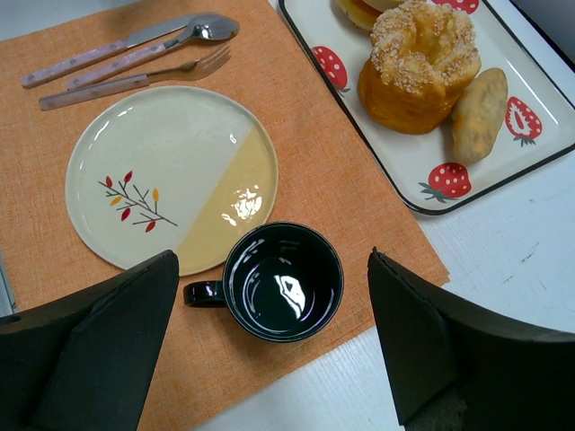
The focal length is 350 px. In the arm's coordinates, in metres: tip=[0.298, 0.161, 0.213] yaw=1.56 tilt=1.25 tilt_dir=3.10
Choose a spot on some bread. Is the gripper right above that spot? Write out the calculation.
Bread: pixel (424, 60)
Going straight down, the gripper lands at: (260, 308)
Offset right in the picture ≈ 0.149 m
Offset up in the picture ≈ 0.229 m
Picture right, in the arm's axes = (cos(yaw), sin(yaw)) = (cos(1.56), sin(1.56)) = (0.011, 1.000)
Picture up, in the arm's axes = (-sin(yaw), cos(yaw)) = (-1.000, 0.011)
Move = offset right × picture right + offset up × picture up = 0.149 × (0.011, 1.000) + 0.229 × (-1.000, 0.011) = (-0.227, 0.152) m
Goal = tip + move = (0.298, 0.161) + (-0.227, 0.152) = (0.071, 0.313) m
Distance to move = √((-0.227)² + 0.152²) = 0.273 m
Lined up (within 0.02 m)? 0.273 ≥ 0.02, so no
